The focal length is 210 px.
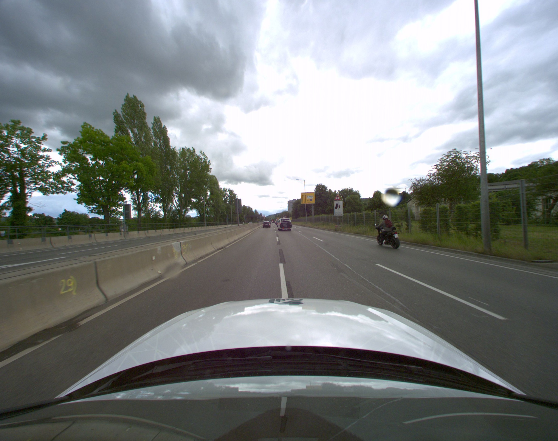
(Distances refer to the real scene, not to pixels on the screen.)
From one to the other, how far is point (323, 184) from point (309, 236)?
2327 inches

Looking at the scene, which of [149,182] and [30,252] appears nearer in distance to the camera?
[30,252]

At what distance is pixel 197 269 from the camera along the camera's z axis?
673 cm

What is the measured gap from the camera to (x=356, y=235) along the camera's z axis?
18.5 m

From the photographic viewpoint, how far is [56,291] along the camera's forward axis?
333 centimetres

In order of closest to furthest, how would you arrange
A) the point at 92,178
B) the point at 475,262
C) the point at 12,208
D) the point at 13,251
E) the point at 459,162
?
1. the point at 475,262
2. the point at 13,251
3. the point at 12,208
4. the point at 92,178
5. the point at 459,162

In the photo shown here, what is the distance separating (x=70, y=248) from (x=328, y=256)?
17.6 m

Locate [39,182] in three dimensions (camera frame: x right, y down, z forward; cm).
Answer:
(-2134, -319, 1832)

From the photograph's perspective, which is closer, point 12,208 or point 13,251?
point 13,251

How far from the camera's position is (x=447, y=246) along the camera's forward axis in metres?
9.34

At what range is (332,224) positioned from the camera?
32646mm

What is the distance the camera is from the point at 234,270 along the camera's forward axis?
654 cm

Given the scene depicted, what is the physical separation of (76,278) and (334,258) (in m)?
7.31

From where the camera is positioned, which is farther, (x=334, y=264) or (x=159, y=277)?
(x=334, y=264)

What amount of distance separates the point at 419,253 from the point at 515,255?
275 cm

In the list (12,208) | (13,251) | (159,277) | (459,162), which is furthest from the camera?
(459,162)

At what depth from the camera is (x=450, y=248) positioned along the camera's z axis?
9.03m

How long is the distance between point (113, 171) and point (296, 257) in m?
24.0

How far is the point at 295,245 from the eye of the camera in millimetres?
12824

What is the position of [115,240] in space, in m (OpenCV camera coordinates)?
(-15.75, 2.01, 19.68)

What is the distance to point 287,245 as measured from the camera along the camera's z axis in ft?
41.3

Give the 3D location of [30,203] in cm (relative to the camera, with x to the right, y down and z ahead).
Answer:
(-2159, -135, 1782)

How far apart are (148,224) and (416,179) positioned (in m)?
50.9
